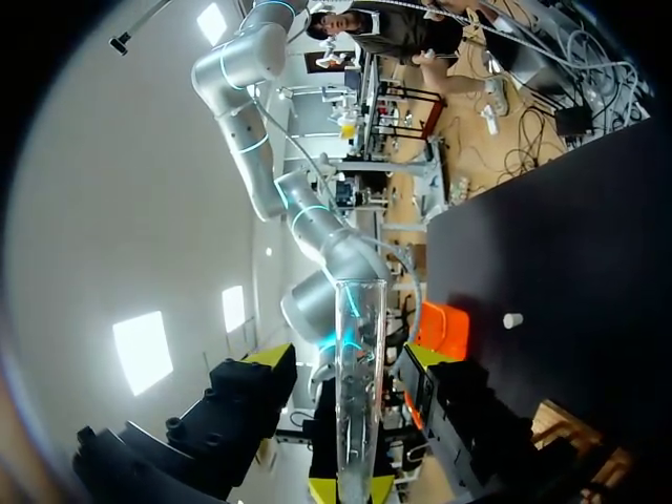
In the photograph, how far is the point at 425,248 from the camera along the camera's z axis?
2.193 meters

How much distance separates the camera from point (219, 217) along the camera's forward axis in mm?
2606

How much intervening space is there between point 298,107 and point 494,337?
6.706 meters

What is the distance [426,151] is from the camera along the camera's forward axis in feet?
6.580

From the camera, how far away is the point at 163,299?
150.7cm

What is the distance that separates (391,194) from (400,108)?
1796mm

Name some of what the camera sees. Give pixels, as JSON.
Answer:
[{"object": "tube", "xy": [357, 419]}]

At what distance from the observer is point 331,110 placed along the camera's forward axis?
5034 mm

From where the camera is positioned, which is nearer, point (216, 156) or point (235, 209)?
point (216, 156)

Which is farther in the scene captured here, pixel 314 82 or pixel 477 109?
pixel 314 82

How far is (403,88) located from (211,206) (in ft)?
8.460

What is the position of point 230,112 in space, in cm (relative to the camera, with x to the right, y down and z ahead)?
(-23.9, -30.8, 33.3)

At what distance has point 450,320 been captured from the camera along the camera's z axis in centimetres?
39.2

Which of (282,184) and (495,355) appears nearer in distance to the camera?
(495,355)

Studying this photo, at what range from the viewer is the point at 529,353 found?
218mm

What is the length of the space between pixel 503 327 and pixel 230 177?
345.6 centimetres

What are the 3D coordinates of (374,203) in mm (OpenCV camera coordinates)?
(581, -1302, 4702)

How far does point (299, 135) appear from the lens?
5222 millimetres
